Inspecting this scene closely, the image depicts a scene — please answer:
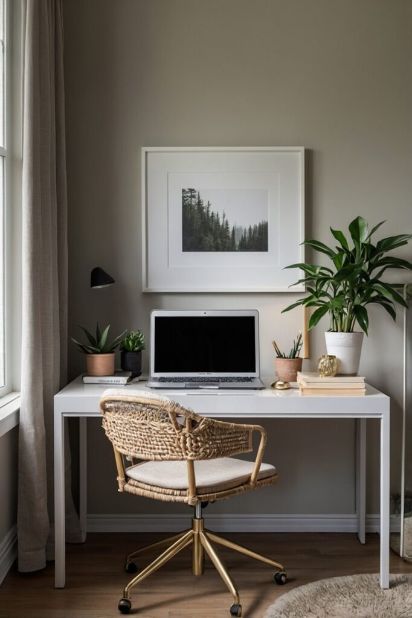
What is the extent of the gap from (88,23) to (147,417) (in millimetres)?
2016

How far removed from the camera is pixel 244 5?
3035 millimetres

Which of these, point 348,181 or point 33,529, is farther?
point 348,181

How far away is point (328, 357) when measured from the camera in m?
2.59

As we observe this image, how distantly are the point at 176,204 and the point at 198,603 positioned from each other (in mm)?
1795

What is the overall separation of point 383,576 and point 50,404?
1.56 meters

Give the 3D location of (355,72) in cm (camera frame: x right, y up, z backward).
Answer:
(74, 117, -304)

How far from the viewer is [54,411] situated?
2.57m

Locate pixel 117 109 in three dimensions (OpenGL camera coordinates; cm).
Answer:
(-44, 99, -305)

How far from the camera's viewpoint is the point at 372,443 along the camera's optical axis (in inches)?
122

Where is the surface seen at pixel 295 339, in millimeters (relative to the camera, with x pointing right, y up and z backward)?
(448, -153, -3068)

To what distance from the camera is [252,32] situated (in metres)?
3.04

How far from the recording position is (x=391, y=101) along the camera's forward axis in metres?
3.04

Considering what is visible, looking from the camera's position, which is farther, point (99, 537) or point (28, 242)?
point (99, 537)

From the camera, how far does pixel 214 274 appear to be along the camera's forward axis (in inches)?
120

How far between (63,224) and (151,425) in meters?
1.15

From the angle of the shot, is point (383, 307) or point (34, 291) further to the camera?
point (383, 307)

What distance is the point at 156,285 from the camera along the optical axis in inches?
120

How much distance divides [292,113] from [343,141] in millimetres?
290

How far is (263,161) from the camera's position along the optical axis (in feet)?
9.93

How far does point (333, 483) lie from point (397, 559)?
1.52 feet
